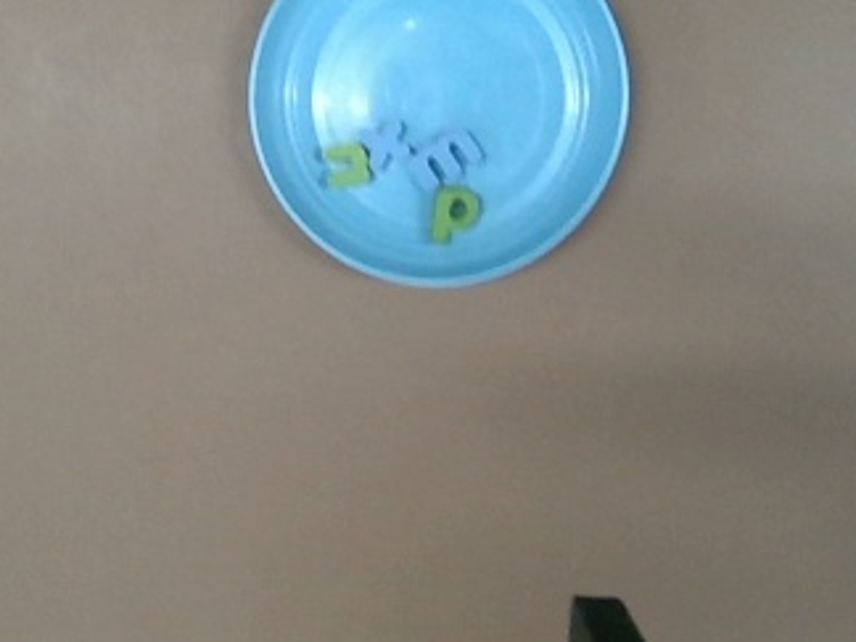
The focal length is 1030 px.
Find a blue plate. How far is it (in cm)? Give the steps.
Pixel: (437, 64)
Edges: (252, 95), (627, 95)
Apparent span = 627 - 252 = 375 px
True span: about 19.8 cm
Distance from the camera = focal length * true span / apparent span = 1030 * 19.8 / 375 = 54.4 cm
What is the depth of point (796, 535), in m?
0.576
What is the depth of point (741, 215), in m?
0.559
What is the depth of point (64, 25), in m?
0.580
